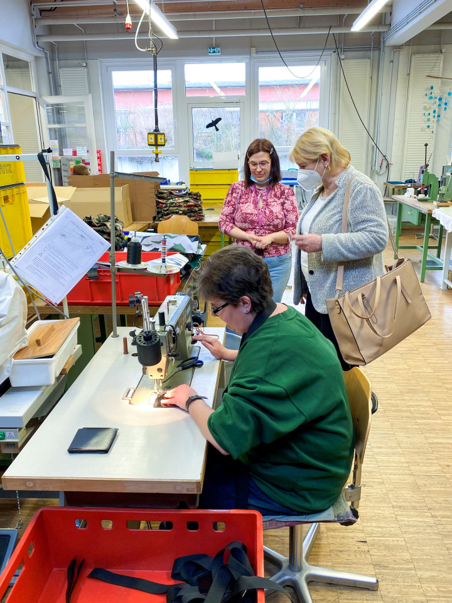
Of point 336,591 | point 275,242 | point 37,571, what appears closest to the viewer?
point 37,571

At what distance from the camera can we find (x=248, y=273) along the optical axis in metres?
1.32

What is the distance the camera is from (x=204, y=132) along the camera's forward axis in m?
7.96

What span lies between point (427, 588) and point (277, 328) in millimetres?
1151

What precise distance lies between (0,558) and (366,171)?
25.5ft

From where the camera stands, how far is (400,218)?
19.5ft

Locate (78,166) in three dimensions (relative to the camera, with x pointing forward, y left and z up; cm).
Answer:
(549, 168, 154)

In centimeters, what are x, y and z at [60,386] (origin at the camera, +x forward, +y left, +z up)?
(171, 59, -30)

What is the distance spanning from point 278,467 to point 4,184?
1995 mm

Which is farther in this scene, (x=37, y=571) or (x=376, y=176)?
(x=376, y=176)

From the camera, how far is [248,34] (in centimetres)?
711

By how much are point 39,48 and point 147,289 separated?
262 inches

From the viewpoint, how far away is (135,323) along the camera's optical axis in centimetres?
203

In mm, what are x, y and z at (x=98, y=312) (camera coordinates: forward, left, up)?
(2482, 655, -57)

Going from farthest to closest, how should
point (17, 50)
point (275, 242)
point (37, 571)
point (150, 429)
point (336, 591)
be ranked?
point (17, 50)
point (275, 242)
point (336, 591)
point (150, 429)
point (37, 571)

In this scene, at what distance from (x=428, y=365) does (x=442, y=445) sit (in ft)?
3.30

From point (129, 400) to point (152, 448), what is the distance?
28 centimetres

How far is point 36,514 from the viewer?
46.2 inches

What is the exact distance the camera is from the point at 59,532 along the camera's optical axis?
119 centimetres

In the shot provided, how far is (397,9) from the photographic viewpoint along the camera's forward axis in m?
6.73

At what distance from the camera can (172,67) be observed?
25.3 ft

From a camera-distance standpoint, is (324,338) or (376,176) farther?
(376,176)

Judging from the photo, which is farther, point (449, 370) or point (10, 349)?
point (449, 370)
